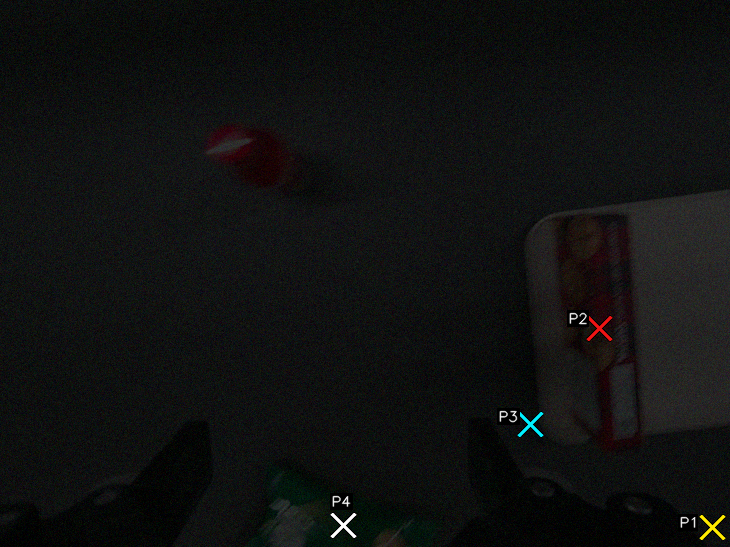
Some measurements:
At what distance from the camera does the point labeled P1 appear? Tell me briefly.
0.513 m.
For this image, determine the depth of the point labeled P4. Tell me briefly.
It's roughly 0.485 m from the lens.
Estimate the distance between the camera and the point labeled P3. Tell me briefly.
The depth is 0.507 m.
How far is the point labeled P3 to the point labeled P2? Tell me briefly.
Roughly 0.184 m in a straight line.
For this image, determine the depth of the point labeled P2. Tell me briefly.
Roughly 0.373 m from the viewpoint.
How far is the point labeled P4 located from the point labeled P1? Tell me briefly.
About 0.427 m.
